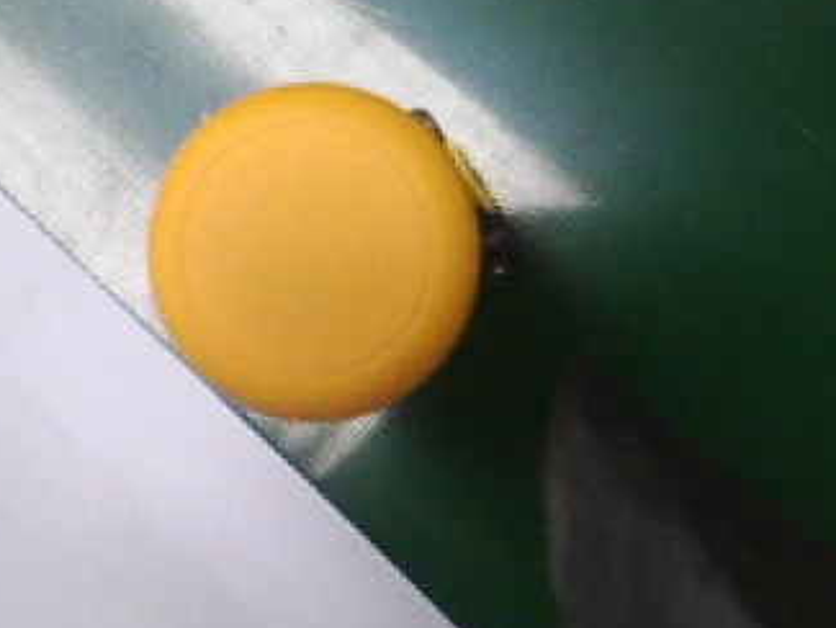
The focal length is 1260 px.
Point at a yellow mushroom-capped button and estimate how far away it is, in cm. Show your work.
Pixel: (312, 232)
Opposite edges: (315, 86), (315, 418)
Apparent size = 418 - 86 = 332 px
Real size ≈ 3.3 cm
Depth = focal length · real size / apparent size = 1260 · 3.3 / 332 = 12.5 cm
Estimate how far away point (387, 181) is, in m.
0.124
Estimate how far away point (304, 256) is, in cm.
12.5
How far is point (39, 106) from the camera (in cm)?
22.9
